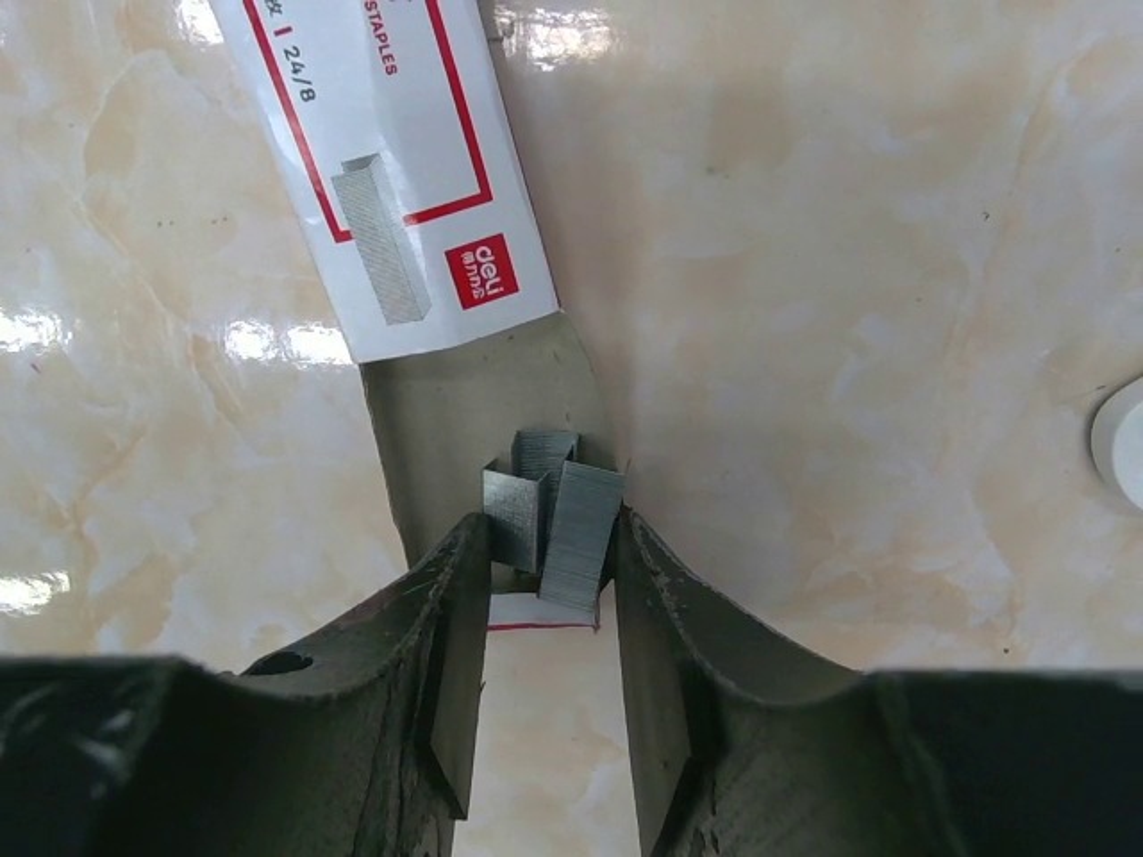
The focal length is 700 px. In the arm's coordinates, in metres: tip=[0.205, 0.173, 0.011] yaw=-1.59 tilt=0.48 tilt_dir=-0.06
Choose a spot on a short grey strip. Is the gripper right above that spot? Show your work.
Short grey strip: pixel (590, 499)
Spot straight below the gripper: (553, 529)
Offset right in the image ≈ 0.008 m
Offset up in the image ≈ 0.010 m
Image right, in the arm's axes = (cos(yaw), sin(yaw)) = (cos(-1.59), sin(-1.59)) = (-0.019, -1.000)
Image up, in the arm's axes = (-sin(yaw), cos(yaw)) = (1.000, -0.019)
Move = offset right * image right + offset up * image up = 0.008 * (-0.019, -1.000) + 0.010 * (1.000, -0.019) = (0.010, -0.008) m
Target = tip + move = (0.205, 0.173) + (0.010, -0.008) = (0.215, 0.165) m
Length of the move = sqrt(0.010^2 + (-0.008)^2) = 0.013 m
Lined up (within 0.02 m)? 0.013 < 0.02, so yes
